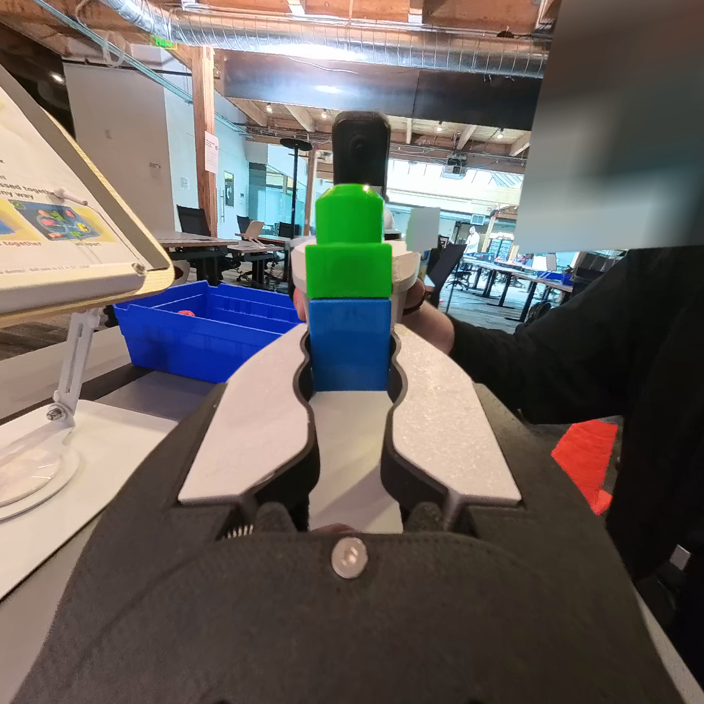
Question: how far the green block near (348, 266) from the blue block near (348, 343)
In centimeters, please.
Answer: They're about 2.8cm apart.

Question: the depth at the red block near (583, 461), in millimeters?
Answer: About 1297mm from the camera.

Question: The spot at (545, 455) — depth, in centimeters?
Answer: I'd say 7.0cm.

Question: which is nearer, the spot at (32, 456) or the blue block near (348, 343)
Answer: That would be the blue block near (348, 343).

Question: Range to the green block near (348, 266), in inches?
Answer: Somewhere near 4.2in.

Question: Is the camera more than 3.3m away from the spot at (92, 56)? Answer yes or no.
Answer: yes

